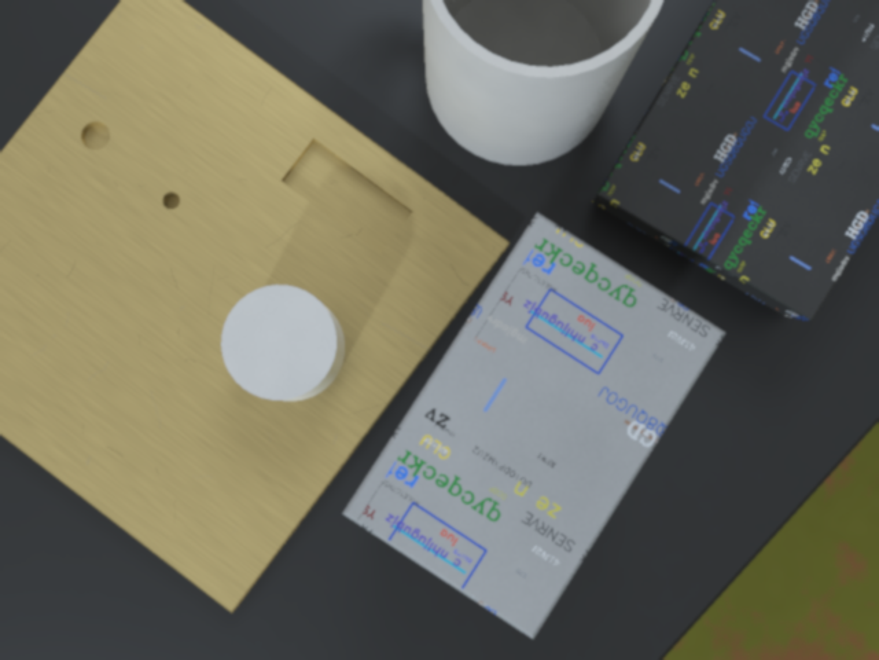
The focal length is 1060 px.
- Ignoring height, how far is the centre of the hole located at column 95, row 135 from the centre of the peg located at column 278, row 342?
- 11.0 centimeters
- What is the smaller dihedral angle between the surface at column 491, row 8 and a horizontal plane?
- 0°
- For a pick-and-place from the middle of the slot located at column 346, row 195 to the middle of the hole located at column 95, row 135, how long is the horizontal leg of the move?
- 9.8 centimeters
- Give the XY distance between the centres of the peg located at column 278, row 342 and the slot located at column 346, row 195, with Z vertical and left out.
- 6.0 centimeters
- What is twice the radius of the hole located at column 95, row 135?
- 1.1 centimeters
